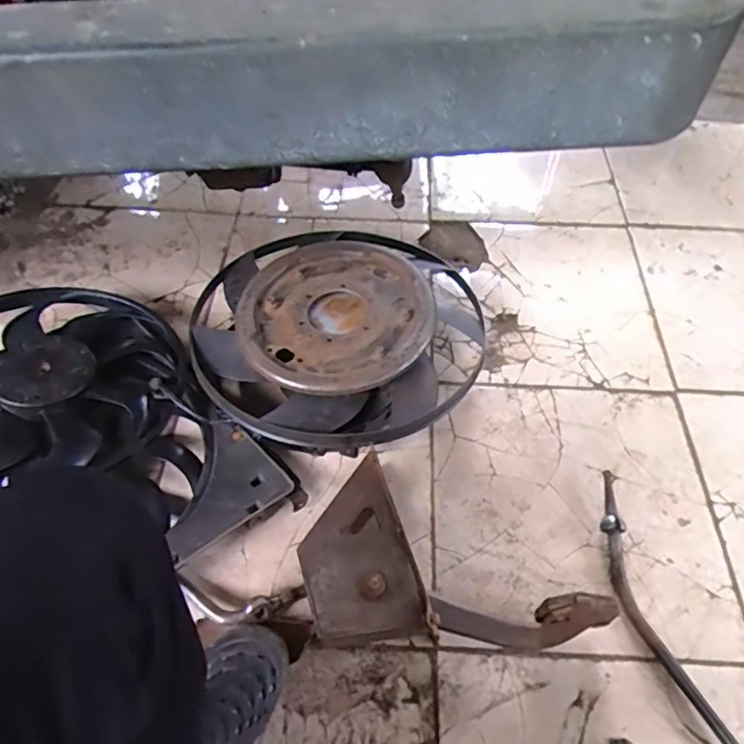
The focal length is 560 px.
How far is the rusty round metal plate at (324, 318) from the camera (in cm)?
87.4
